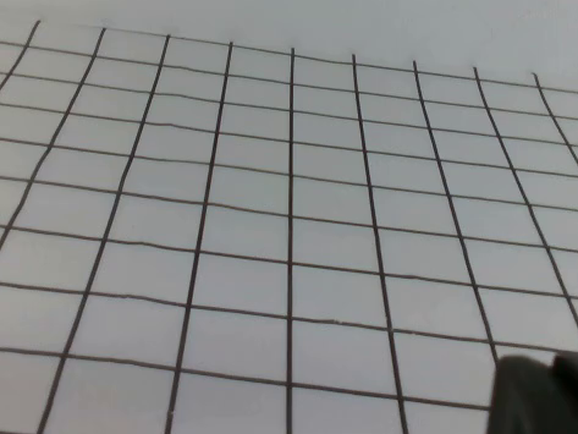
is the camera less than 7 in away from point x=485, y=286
No.
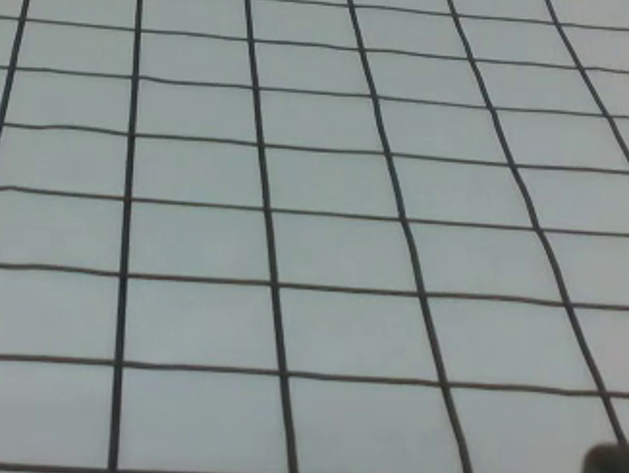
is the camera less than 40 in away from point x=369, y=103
Yes.
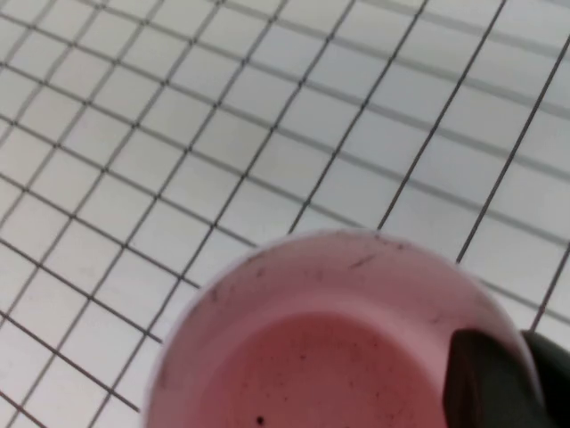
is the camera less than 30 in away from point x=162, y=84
Yes.
